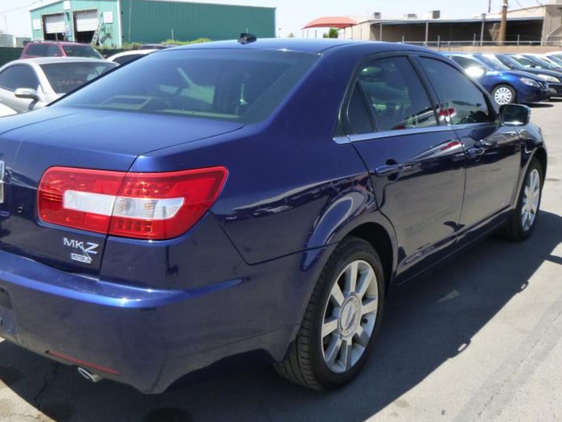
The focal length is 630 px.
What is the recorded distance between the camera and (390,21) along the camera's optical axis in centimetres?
5180

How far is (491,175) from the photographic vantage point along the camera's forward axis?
4.44m

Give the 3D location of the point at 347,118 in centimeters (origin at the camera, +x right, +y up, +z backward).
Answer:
(32, 44, -307)

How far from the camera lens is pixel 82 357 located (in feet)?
7.56

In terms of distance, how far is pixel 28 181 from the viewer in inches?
95.5

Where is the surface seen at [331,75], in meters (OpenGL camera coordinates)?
(0.24, 0.65, -3.08)

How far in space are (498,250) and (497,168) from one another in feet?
3.43

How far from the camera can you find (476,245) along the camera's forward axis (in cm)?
521

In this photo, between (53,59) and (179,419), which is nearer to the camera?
(179,419)

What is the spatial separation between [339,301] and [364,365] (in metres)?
0.55

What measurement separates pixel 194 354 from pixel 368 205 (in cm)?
114

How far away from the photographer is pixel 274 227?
2.50m

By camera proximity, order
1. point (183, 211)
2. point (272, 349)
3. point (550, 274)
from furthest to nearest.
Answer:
1. point (550, 274)
2. point (272, 349)
3. point (183, 211)

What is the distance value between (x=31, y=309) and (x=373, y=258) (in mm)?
1599

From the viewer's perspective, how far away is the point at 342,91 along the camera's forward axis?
308cm

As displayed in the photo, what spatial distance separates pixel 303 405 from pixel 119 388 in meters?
0.90

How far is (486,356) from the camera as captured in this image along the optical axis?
3.52 m

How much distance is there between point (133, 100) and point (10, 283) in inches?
44.4

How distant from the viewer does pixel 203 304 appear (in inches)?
89.5

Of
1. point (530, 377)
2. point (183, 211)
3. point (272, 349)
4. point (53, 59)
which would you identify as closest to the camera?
point (183, 211)

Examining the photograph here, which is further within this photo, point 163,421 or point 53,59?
point 53,59

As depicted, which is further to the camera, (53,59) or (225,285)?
(53,59)

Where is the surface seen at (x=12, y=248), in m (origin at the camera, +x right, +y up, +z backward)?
(-1.09, -0.15, -2.53)
